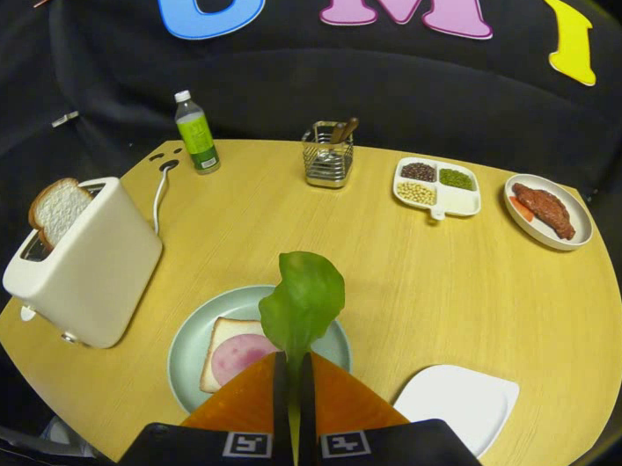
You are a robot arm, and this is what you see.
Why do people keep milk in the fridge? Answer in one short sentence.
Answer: The cold slows the growth of bacteria, so the milk stays fresh longer.
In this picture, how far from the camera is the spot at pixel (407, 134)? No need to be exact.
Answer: approximately 62 centimeters
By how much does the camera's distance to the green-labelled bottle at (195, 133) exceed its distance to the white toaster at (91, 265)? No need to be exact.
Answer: approximately 26 centimeters
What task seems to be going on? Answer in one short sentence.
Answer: The gripper seems to be adding a green leaf to a sandwich.
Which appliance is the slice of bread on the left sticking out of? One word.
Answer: Toaster
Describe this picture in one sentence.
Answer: A gripper with orange fingers holds a green leaf above a plate on a yellow wooden table, with a toaster, a bottle, a wire basket and several dishes around it.
